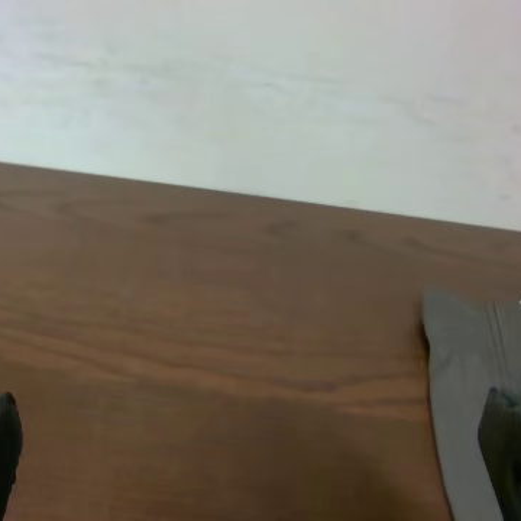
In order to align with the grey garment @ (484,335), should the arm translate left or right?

Right

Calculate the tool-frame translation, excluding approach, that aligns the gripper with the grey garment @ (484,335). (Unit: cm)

18.7 cm right / 13.8 cm down

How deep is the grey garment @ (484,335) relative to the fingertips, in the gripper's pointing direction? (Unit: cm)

24.1 cm

